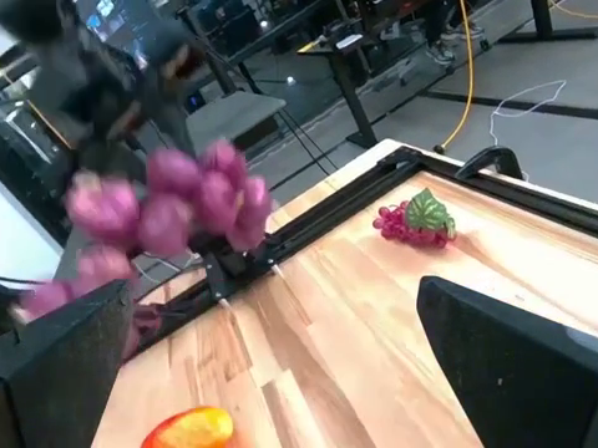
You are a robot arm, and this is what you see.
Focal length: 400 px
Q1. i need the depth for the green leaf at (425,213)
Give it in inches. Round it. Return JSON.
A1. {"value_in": 20}

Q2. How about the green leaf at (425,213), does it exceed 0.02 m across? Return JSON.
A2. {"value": true}

